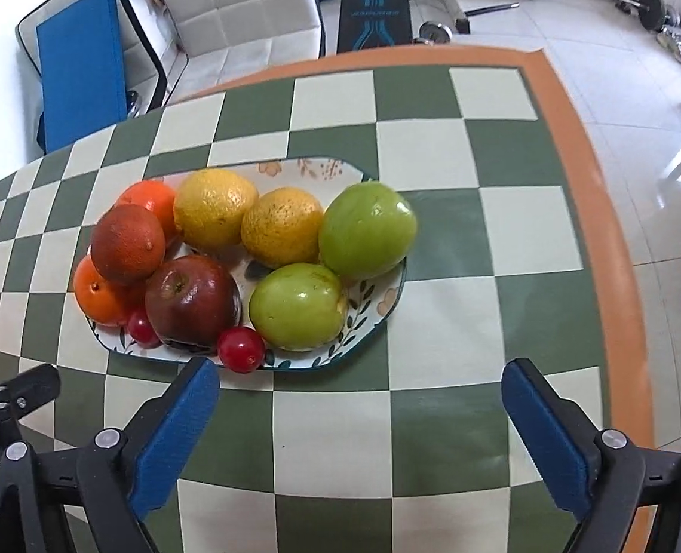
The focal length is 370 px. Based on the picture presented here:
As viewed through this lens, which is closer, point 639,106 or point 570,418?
point 570,418

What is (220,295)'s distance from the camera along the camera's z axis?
22.4cm

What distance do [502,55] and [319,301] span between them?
0.343 meters

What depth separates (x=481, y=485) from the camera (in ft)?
0.682

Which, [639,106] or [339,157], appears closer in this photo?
[339,157]

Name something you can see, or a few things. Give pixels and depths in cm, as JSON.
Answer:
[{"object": "red apple", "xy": [193, 299], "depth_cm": 21.4}]

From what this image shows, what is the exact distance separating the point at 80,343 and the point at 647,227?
149.9 cm

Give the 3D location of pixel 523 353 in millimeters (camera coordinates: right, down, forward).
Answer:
(128, 56, 233)

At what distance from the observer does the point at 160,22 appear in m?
1.426

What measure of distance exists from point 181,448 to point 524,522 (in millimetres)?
236

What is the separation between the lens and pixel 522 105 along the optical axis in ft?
0.987

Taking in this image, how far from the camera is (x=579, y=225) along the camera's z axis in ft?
0.836

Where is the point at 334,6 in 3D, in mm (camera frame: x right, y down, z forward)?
(-47, -1392, 1539)

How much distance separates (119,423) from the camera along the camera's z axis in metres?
0.257

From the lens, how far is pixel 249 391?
0.254 metres

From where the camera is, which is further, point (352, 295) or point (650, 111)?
point (650, 111)

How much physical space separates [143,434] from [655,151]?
1.735 metres

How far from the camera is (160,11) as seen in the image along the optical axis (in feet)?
4.568
